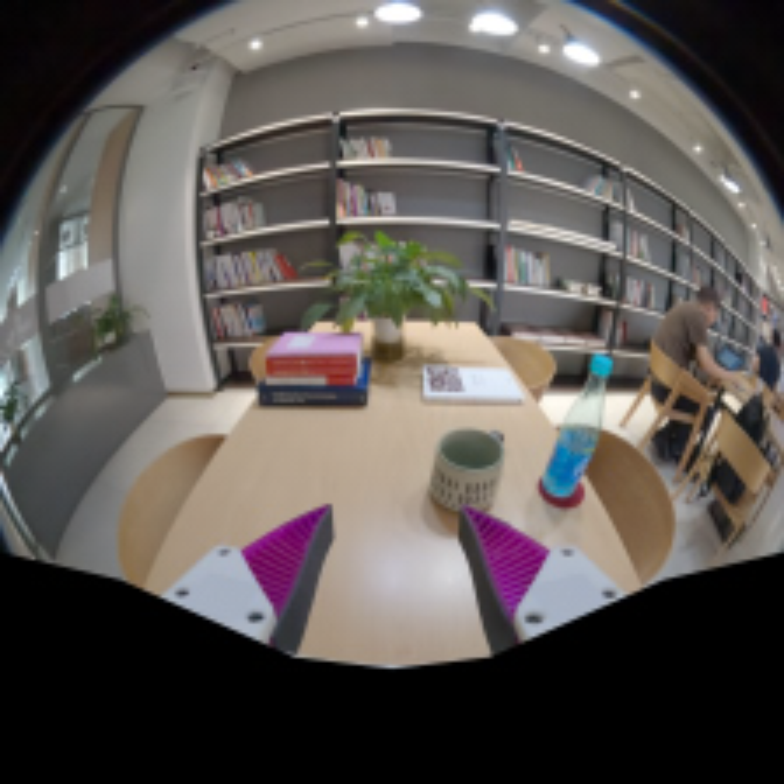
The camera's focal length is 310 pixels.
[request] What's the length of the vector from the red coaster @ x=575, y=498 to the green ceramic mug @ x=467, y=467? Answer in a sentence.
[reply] Measured point to point, the red coaster @ x=575, y=498 and the green ceramic mug @ x=467, y=467 are 0.193 m apart.
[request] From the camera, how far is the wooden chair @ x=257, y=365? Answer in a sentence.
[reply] Seen from the camera, the wooden chair @ x=257, y=365 lies at a depth of 0.924 m.
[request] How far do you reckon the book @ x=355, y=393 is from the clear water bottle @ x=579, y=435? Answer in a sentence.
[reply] A string stretched from the book @ x=355, y=393 to the clear water bottle @ x=579, y=435 would measure 0.448 m.
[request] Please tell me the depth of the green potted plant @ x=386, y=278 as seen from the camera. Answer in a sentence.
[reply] From the viewpoint of this photo, the green potted plant @ x=386, y=278 is 0.734 m away.
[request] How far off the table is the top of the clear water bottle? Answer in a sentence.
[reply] The top of the clear water bottle is 0.220 m above the table.
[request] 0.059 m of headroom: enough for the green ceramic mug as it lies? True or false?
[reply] False
